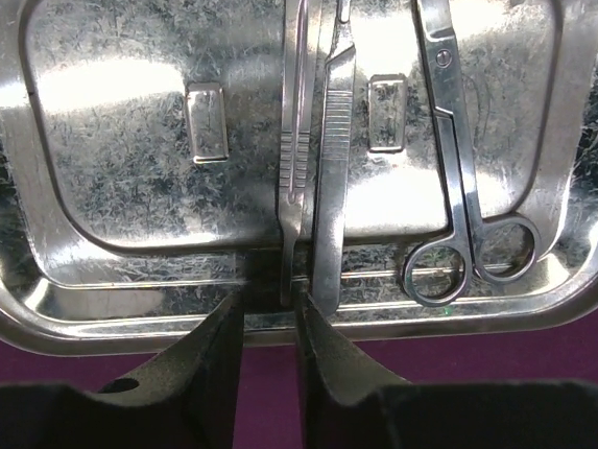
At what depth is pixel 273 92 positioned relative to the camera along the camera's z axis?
131 mm

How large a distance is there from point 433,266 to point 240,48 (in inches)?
4.06

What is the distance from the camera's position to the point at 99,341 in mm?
157

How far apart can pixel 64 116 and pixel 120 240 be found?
46mm

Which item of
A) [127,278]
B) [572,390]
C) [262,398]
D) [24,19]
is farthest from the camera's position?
[262,398]

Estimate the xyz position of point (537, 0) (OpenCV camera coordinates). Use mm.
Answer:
(74, -69, 126)

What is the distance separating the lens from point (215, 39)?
125mm

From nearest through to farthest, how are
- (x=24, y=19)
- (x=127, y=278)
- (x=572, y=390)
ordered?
1. (x=572, y=390)
2. (x=24, y=19)
3. (x=127, y=278)

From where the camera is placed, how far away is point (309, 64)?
12.9 cm

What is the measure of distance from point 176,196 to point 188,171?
0.01 meters

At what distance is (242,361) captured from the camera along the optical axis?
0.548 feet

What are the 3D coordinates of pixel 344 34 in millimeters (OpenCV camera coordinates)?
(14, -59, 126)

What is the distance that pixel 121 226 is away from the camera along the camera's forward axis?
145mm

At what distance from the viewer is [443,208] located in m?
0.15

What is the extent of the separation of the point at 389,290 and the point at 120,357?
4.40 inches

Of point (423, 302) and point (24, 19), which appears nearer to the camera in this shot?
point (24, 19)

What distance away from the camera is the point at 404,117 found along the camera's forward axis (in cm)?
13.6

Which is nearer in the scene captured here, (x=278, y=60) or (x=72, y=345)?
(x=278, y=60)

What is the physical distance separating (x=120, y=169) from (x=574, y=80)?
0.507ft

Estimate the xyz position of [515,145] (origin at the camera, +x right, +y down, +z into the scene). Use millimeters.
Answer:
(75, -27, 141)

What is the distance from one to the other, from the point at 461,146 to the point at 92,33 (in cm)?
12.4

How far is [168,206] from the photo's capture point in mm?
143

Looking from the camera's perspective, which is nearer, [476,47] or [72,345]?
[476,47]
